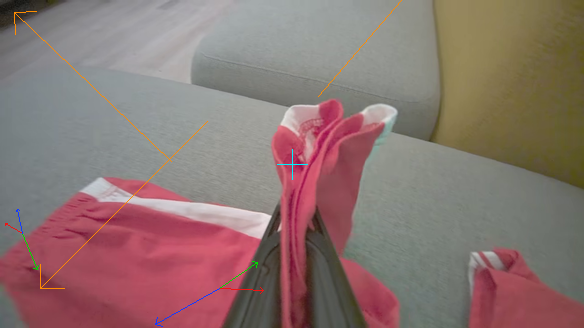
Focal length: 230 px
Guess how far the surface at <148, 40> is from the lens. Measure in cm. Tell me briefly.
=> The depth is 129.4 cm.
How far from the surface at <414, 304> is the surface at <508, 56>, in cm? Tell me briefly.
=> Somewhere around 34.5 cm.
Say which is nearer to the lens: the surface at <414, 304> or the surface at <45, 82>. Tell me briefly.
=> Closer: the surface at <414, 304>
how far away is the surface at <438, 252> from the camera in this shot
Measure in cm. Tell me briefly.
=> Depth: 22.3 cm.
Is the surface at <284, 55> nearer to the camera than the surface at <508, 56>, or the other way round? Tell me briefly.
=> The closer one is the surface at <508, 56>.
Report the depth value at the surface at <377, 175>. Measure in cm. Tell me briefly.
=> Depth: 28.2 cm.
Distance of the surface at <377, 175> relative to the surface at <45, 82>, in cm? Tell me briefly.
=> Roughly 58.0 cm.
